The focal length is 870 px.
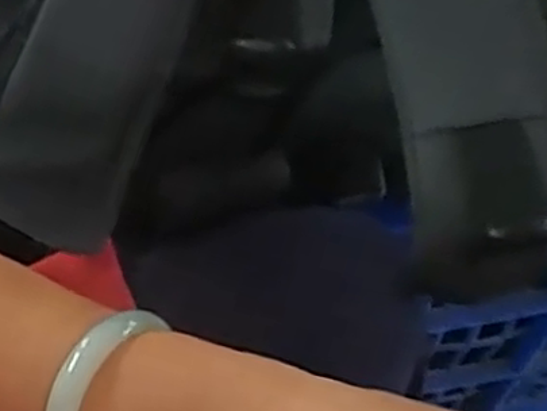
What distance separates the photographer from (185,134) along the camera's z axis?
0.396 metres

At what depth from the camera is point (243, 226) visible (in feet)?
1.367

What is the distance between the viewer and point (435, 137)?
1.276ft

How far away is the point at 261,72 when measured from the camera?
397mm

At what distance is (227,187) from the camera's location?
39.5 cm

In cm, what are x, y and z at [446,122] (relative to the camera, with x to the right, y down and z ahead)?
(7.4, -3.6, 39.0)

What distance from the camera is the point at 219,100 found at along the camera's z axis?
405mm

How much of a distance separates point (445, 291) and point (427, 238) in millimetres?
31

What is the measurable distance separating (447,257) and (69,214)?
166 millimetres

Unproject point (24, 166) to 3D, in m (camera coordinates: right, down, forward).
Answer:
(-0.097, -0.015, 0.330)

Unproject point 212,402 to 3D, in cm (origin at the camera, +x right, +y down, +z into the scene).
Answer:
(-2.2, 6.9, 30.4)

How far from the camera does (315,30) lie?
40.5cm

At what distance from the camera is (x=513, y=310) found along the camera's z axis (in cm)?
67.6

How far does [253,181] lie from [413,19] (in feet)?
0.336

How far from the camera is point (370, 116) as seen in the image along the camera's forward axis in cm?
45.0

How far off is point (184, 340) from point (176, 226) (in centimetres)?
9.0
